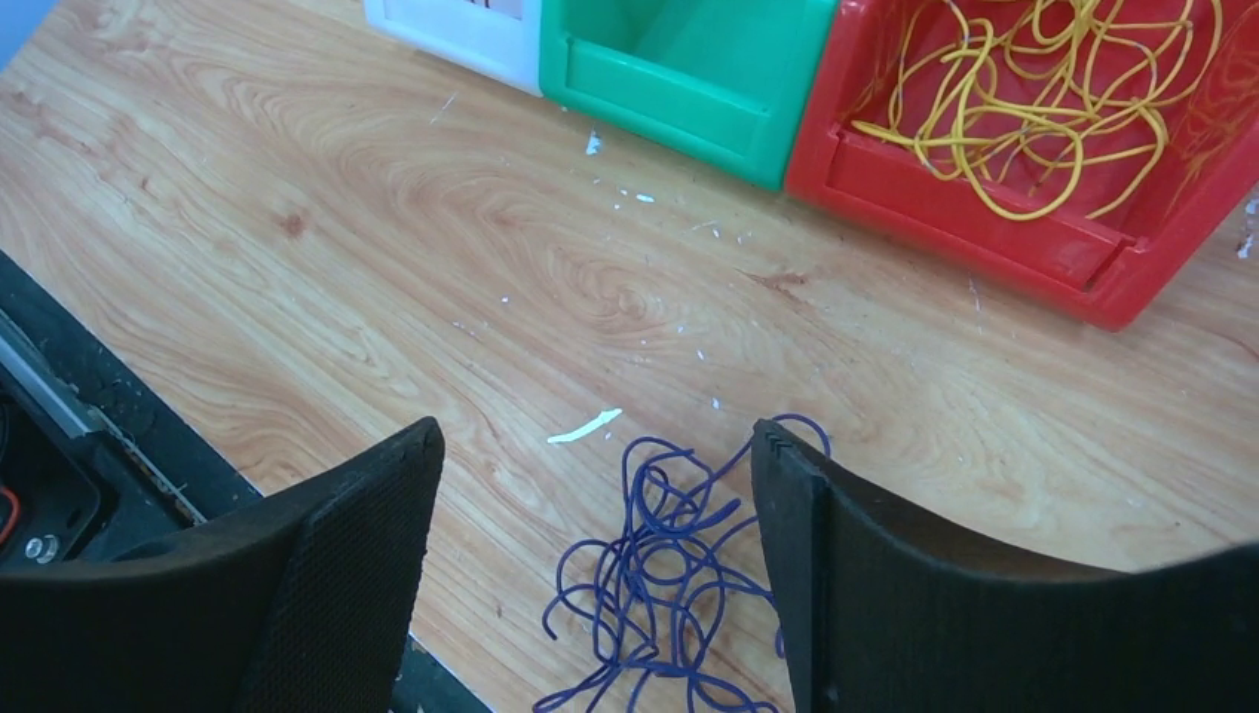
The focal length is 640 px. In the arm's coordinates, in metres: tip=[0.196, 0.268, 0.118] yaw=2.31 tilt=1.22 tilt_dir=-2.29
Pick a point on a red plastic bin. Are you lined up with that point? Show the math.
Red plastic bin: pixel (1094, 266)
Spot straight below the gripper: (684, 492)
Error right in the image ≈ 0.137 m
Error up in the image ≈ 0.059 m
Image right, in the arm's axes = (cos(yaw), sin(yaw)) = (cos(2.31), sin(2.31)) = (-0.674, 0.739)
Image up, in the arm's axes = (-sin(yaw), cos(yaw)) = (-0.739, -0.674)
Move = error right · image right + error up · image up = 0.137 · (-0.674, 0.739) + 0.059 · (-0.739, -0.674) = (-0.136, 0.061) m
Goal = tip + move = (0.196, 0.268) + (-0.136, 0.061) = (0.060, 0.329) m
Length of the move = √((-0.136)² + 0.061²) = 0.149 m
Lined up (within 0.02 m)? 0.149 ≥ 0.02, so no
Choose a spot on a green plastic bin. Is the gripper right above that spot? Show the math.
Green plastic bin: pixel (640, 66)
Spot straight below the gripper: (684, 492)
Error right in the image ≈ -0.004 m
Error up in the image ≈ 0.162 m
Image right, in the arm's axes = (cos(yaw), sin(yaw)) = (cos(2.31), sin(2.31)) = (-0.674, 0.739)
Image up, in the arm's axes = (-sin(yaw), cos(yaw)) = (-0.739, -0.674)
Move = error right · image right + error up · image up = -0.004 · (-0.674, 0.739) + 0.162 · (-0.739, -0.674) = (-0.117, -0.112) m
Goal = tip + move = (0.196, 0.268) + (-0.117, -0.112) = (0.079, 0.156) m
Length of the move = √((-0.117)² + (-0.112)²) = 0.162 m
Lined up (within 0.02 m)? 0.162 ≥ 0.02, so no
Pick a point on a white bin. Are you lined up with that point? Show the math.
White bin: pixel (478, 33)
Spot straight below the gripper: (684, 492)
Error right in the image ≈ -0.080 m
Error up in the image ≈ 0.203 m
Image right, in the arm's axes = (cos(yaw), sin(yaw)) = (cos(2.31), sin(2.31)) = (-0.674, 0.739)
Image up, in the arm's axes = (-sin(yaw), cos(yaw)) = (-0.739, -0.674)
Move = error right · image right + error up · image up = -0.080 · (-0.674, 0.739) + 0.203 · (-0.739, -0.674) = (-0.096, -0.196) m
Goal = tip + move = (0.196, 0.268) + (-0.096, -0.196) = (0.100, 0.072) m
Length of the move = √((-0.096)² + (-0.196)²) = 0.218 m
Lined up (within 0.02 m)? 0.218 ≥ 0.02, so no
